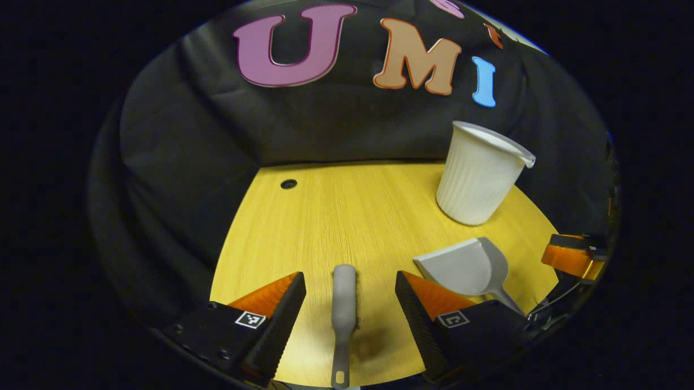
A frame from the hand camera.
> Need the farther of the surface at x=450, y=226 and the surface at x=340, y=101 from the camera.
Between the surface at x=450, y=226 and the surface at x=340, y=101, the greater distance from the camera belongs to the surface at x=340, y=101.
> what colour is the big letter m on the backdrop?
orange-brown
> How far from the camera would you say the spot at x=357, y=209 is, in centimetres?
Along the camera's viewing axis, the spot at x=357, y=209 is 37.3 centimetres out.
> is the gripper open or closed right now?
it's open
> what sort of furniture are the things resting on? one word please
table
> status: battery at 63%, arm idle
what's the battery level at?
63%
